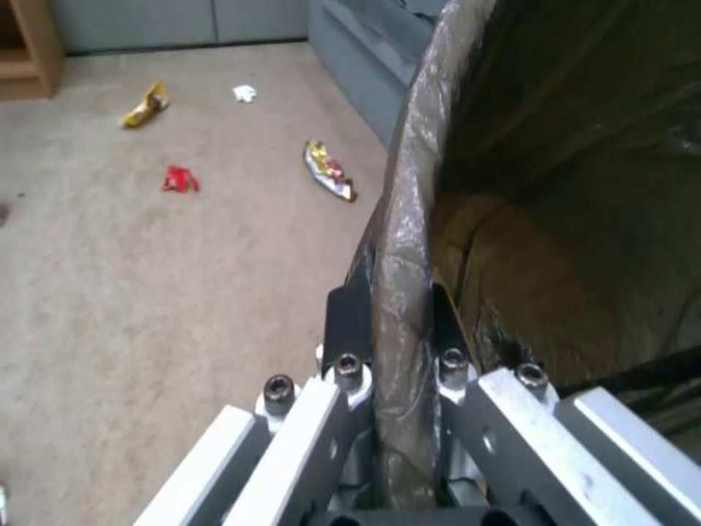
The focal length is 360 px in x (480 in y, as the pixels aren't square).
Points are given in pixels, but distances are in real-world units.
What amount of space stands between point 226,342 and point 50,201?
0.523 m

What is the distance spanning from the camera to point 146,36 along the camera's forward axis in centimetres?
139.0

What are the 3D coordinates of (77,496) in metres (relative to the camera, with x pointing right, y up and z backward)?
(-0.337, -0.211, -0.441)

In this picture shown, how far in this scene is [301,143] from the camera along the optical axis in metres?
1.056

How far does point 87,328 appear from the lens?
1.935 feet

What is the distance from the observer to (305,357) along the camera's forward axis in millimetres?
600

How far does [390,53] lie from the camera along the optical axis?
3.071 feet

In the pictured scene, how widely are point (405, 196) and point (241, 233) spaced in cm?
71.0

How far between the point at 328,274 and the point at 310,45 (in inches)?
45.39

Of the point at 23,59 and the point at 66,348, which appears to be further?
the point at 23,59

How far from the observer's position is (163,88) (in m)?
1.192

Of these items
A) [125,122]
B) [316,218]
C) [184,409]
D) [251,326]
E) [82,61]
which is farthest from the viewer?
[82,61]

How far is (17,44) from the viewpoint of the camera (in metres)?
1.174

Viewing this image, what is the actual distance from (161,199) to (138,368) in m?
0.371

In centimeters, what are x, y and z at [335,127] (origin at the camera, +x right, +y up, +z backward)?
(-4.7, 33.1, -113.7)

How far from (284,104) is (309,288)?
0.694m

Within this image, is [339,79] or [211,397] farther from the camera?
[339,79]

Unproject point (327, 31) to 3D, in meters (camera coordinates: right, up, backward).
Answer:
(-0.087, 0.677, -1.377)

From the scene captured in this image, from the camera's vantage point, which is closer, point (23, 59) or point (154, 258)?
point (154, 258)

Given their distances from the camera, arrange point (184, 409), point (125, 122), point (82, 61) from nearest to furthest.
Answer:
point (184, 409), point (125, 122), point (82, 61)

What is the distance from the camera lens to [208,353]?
58.8 cm

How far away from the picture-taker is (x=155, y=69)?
1.298 metres

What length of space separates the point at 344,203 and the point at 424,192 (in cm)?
77.5
